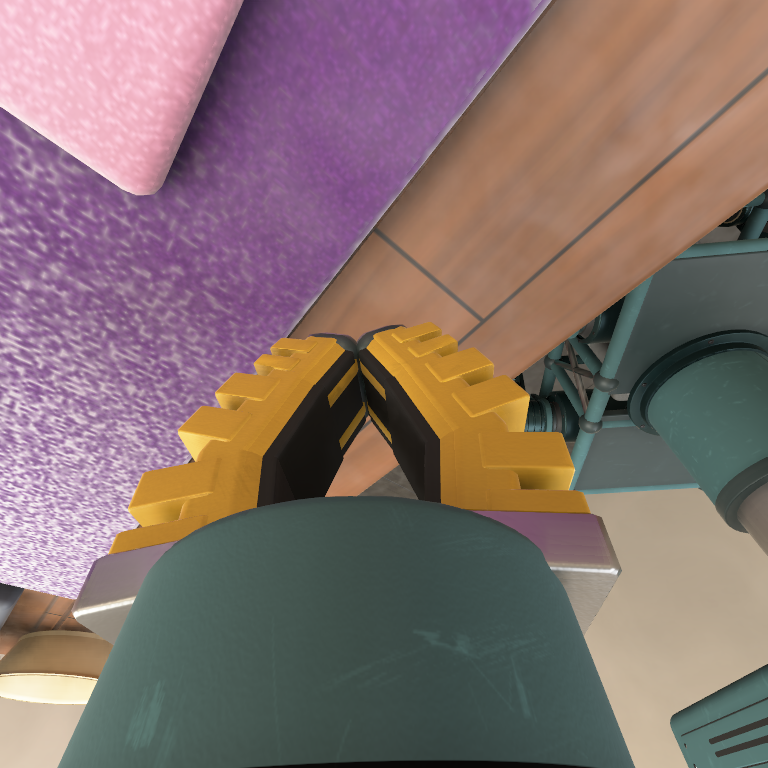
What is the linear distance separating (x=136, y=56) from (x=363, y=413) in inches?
4.79

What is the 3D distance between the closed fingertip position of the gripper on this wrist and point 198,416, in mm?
48

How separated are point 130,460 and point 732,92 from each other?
35.5 cm

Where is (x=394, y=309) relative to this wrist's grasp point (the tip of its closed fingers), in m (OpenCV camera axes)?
(0.012, -0.041, 0.083)

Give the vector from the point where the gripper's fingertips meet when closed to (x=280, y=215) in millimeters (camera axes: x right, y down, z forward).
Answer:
(-35, -69, 33)

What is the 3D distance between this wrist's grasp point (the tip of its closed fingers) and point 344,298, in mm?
92

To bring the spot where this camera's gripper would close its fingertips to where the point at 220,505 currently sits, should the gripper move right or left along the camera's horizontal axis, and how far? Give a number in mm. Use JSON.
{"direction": "left", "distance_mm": 23}

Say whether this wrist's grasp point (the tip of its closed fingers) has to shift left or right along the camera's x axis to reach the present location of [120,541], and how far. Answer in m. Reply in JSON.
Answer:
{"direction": "left", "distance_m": 0.038}

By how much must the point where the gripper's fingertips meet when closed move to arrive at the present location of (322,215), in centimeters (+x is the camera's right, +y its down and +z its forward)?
(-1.8, -6.9, 3.4)

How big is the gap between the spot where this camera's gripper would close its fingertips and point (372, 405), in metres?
0.006

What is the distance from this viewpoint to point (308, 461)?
0.093 m

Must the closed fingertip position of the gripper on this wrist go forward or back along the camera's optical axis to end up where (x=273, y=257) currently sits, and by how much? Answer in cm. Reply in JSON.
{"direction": "forward", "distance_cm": 4.4}

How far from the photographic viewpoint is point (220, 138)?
0.135 meters

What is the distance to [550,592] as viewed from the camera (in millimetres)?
47

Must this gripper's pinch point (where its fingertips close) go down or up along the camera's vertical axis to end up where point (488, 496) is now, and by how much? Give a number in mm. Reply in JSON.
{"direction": "down", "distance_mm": 18}

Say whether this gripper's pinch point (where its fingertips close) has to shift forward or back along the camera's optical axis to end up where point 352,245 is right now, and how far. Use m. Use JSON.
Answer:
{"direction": "forward", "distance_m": 0.043}

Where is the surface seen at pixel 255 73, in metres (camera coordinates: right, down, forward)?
(-0.042, -0.102, 0.124)

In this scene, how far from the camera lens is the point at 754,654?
35.25 inches

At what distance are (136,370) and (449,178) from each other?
0.600 feet

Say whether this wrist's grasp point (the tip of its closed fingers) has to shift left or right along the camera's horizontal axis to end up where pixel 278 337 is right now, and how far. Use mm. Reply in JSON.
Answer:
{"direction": "left", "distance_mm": 46}
